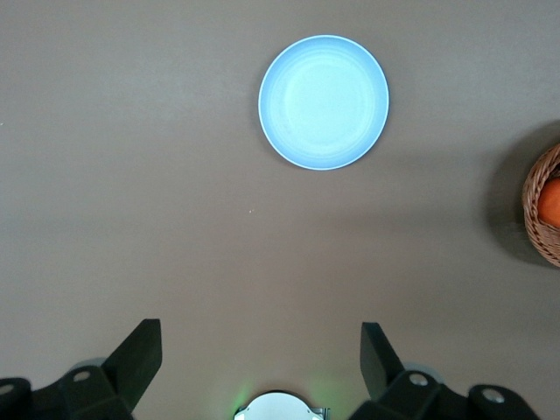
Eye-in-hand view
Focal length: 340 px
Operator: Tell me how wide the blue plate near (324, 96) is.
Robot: About 19.7 cm.
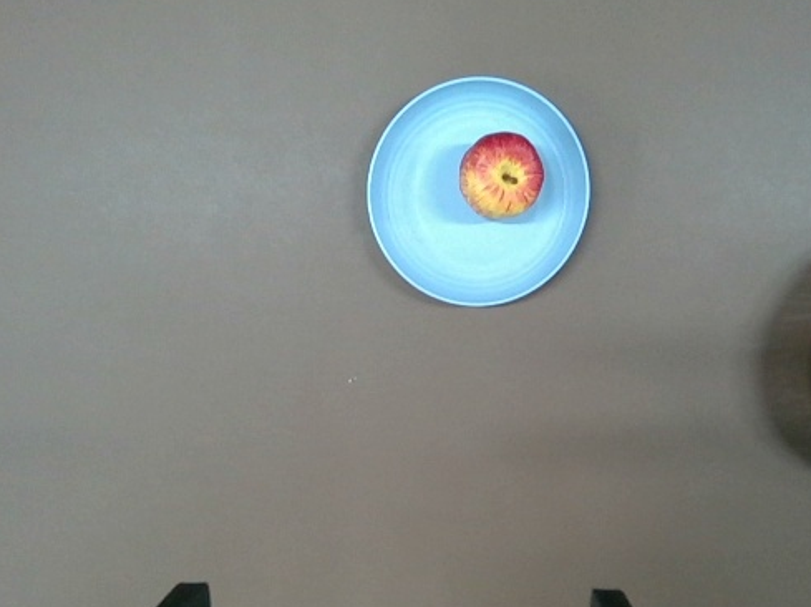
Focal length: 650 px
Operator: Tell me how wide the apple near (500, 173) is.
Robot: About 6.9 cm.
